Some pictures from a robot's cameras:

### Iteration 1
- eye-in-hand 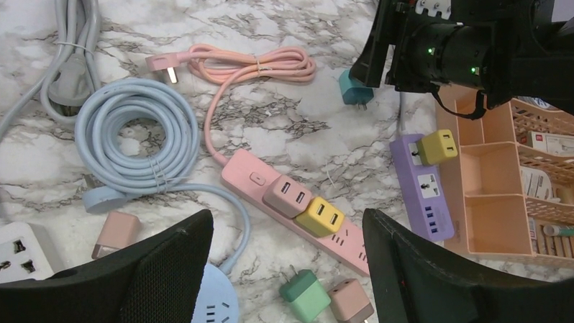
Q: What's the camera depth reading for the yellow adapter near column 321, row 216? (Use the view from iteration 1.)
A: That's 32.3 cm.

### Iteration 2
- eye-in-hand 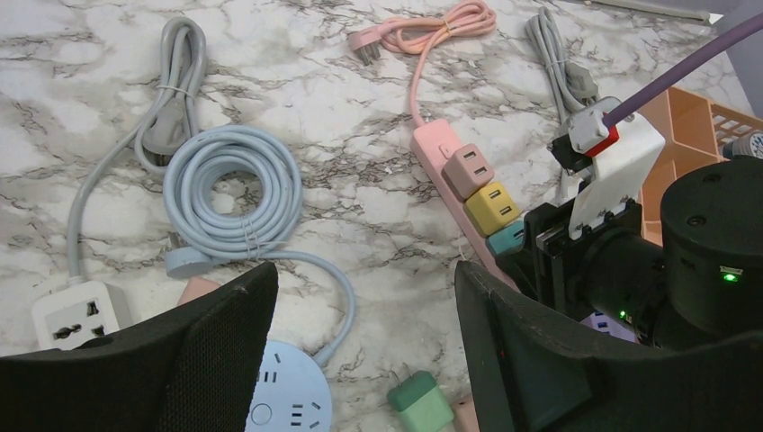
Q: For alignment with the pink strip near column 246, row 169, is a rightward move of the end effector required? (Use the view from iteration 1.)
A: no
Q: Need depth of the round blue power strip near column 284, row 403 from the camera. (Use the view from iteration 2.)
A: 30.0 cm from the camera.
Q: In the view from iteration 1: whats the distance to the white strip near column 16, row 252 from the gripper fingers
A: Something like 26.3 cm.
